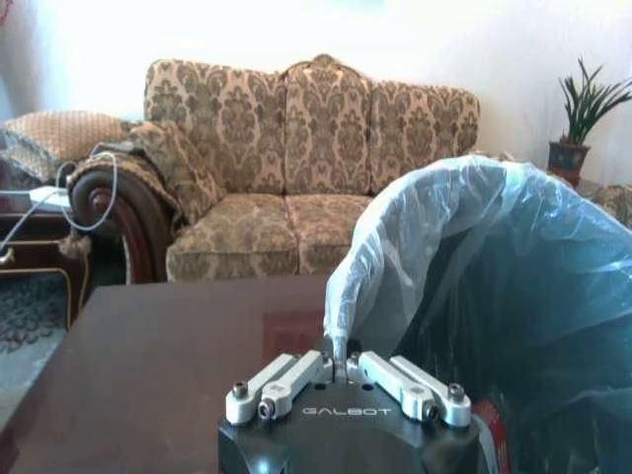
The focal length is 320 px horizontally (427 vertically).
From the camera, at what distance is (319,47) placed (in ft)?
6.842

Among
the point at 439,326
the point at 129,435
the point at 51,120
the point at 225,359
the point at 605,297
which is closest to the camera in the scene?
the point at 605,297

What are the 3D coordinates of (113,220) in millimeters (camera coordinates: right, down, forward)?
(-780, -53, 1204)

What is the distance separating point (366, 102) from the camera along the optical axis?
1.957m

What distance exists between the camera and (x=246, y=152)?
5.906 ft

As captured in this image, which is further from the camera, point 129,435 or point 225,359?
point 225,359

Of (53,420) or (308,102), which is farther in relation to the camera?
(308,102)

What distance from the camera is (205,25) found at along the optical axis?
1.908 m

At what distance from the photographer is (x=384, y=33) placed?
7.062 feet

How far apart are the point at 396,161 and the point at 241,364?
61.67 inches

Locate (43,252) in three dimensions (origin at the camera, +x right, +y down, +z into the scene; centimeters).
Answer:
(-110.4, 3.9, 127.5)

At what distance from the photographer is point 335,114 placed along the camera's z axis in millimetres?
1907

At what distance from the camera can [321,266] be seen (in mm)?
1387

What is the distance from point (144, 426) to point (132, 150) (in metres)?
1.067

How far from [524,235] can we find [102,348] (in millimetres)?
788

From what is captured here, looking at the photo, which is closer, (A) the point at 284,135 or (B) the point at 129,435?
(B) the point at 129,435

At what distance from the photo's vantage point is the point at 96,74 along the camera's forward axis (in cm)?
184.9

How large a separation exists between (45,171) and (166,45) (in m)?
0.840

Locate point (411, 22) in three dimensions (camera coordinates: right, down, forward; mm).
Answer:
(619, -1106, 2171)

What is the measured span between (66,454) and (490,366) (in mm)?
600

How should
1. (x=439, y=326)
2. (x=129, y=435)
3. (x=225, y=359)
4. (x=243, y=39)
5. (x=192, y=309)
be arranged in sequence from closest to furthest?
(x=439, y=326) → (x=129, y=435) → (x=225, y=359) → (x=192, y=309) → (x=243, y=39)

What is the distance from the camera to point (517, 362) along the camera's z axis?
0.309 metres

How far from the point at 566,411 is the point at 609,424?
2.9cm
